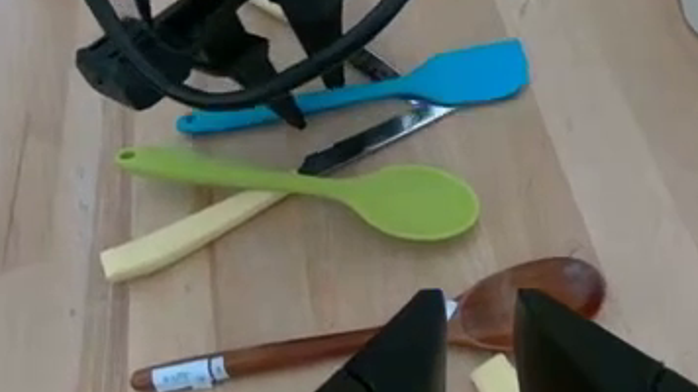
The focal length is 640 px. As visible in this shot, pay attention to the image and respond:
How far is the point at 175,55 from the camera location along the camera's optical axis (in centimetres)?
30.3

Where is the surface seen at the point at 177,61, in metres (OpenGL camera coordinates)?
(-0.078, 0.062, -0.303)

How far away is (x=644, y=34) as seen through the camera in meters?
0.356

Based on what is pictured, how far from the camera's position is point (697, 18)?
0.341 m

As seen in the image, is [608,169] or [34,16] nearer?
[608,169]

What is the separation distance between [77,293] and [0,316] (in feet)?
0.138

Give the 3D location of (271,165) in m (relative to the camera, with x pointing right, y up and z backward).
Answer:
(-0.042, 0.017, -0.364)

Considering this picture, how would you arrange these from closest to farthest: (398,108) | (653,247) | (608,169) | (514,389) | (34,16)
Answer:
1. (514,389)
2. (653,247)
3. (608,169)
4. (398,108)
5. (34,16)

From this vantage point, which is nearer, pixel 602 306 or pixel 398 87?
pixel 602 306

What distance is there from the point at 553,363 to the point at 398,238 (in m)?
0.233

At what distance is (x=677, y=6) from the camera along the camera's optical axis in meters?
0.362

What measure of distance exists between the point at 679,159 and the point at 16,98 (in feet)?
1.347

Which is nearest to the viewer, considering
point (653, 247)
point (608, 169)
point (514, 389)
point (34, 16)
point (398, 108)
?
point (514, 389)

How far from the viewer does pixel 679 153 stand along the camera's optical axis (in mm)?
312

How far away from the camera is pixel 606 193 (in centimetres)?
31.1

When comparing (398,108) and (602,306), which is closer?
(602,306)

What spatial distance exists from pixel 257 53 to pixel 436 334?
266mm

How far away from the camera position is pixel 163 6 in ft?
1.499

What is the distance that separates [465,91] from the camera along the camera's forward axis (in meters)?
0.357

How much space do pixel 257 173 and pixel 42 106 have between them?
0.179 m

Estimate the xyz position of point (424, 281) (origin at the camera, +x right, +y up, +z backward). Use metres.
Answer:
(0.038, -0.042, -0.309)

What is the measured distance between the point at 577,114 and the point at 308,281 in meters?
0.170

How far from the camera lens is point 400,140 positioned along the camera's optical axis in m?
0.355
